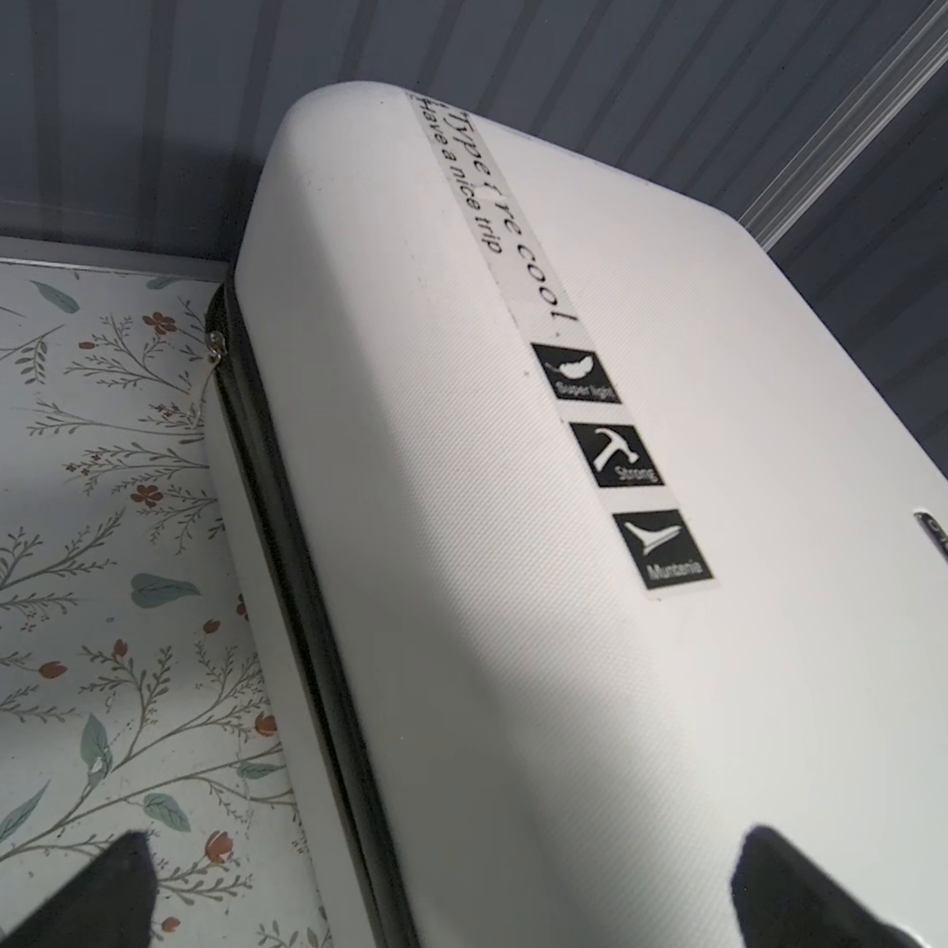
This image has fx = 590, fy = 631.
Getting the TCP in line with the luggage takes 4.8 centimetres right and 0.7 centimetres up.
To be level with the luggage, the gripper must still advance 5.6 centimetres.
